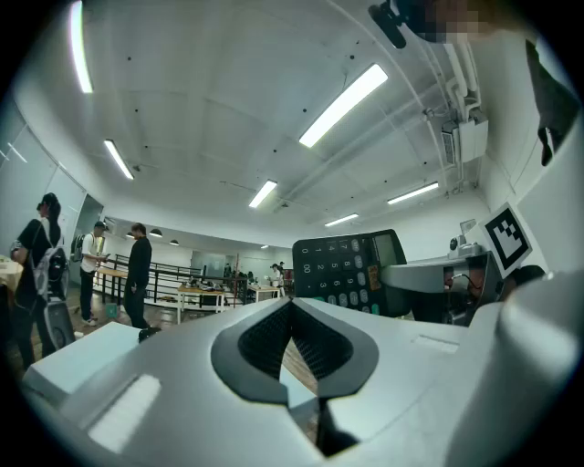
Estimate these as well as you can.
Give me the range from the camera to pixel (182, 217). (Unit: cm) 329.8 centimetres
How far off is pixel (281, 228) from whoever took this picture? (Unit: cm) 508.3 centimetres
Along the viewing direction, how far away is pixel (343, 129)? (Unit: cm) 203.4 centimetres
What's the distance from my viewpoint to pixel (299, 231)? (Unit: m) 5.512 metres
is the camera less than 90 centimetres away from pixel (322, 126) no
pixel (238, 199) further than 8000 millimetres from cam no
